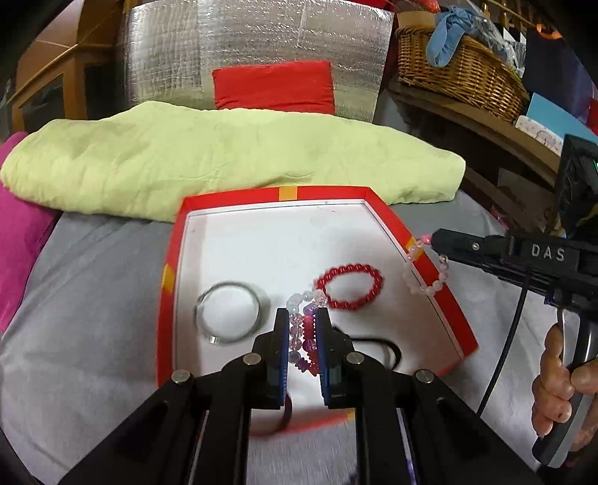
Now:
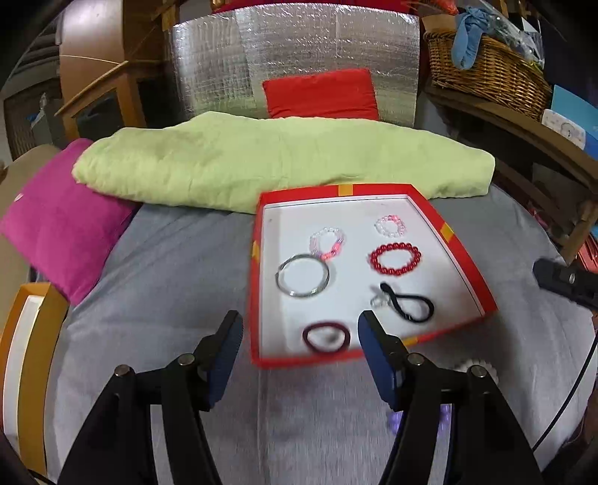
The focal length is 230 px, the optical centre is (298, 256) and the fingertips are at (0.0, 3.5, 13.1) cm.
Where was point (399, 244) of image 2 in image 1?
[354, 266]
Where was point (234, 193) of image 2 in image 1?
[153, 197]
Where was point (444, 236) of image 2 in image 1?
[412, 254]
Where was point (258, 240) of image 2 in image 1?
[173, 259]
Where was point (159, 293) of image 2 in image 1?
[70, 325]
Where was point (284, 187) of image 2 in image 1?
[213, 189]
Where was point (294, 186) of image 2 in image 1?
[225, 188]
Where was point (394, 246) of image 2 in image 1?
[348, 269]
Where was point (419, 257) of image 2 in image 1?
[381, 284]
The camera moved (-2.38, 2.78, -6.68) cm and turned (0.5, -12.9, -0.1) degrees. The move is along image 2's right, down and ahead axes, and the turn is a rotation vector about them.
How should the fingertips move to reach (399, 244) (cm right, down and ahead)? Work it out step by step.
Same point in image 1: (354, 266)
Lens distortion: small
Corrected for the turn = (354, 266) rotated by (-0.5, 12.9, 0.1) degrees = (413, 269)
Parallax in y = 269 − 244 = 25 px
Pixels from centre = 269 − 256 = 13 px
Depth = (focal length × move down − pixels from centre × move ahead) ÷ parallax = (230 × 2.78 − 13 × (-6.68)) ÷ 25 = (639.4 − (-86.84)) ÷ 25 = 726.24 ÷ 25 = 29.0 cm
Right of the camera ≈ 13.7 cm
Down from the camera ≈ -1.5 cm
Offset = (right, down, depth) − fingertips = (13.7, -1.5, 29.0) − (0.0, 3.5, 13.1) = (13.7, -5.0, 15.9) cm
Is that point where the fingertips would close? no
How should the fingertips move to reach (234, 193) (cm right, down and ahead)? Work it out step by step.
Same point in image 1: (153, 197)
Lens distortion: too large to triangulate
Depth ≈ 34.1 cm
Right of the camera ≈ -10.0 cm
Down from the camera ≈ -9.9 cm
Offset = (right, down, depth) − fingertips = (-10.0, -9.9, 34.1) − (0.0, 3.5, 13.1) = (-10.0, -13.4, 21.0) cm
Is that point where the fingertips would close? no
